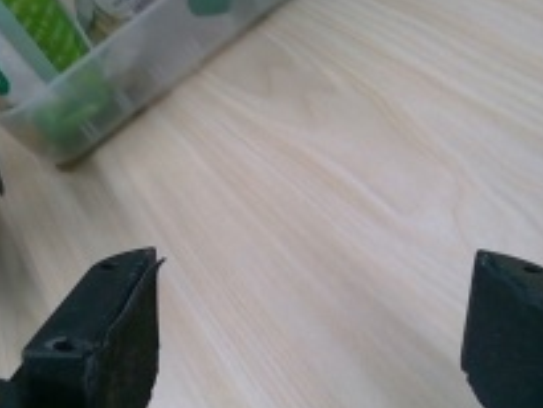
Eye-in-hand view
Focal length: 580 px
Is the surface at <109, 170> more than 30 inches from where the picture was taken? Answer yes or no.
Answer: no
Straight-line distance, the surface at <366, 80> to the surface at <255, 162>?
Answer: 2.6 inches
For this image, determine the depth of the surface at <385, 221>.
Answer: 9.0 inches
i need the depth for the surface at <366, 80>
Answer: 11.2 inches
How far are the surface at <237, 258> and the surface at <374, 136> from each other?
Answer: 3.2 inches
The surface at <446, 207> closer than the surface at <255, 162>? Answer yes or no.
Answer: yes
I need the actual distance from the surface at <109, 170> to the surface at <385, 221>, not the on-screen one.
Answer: 6.5 inches
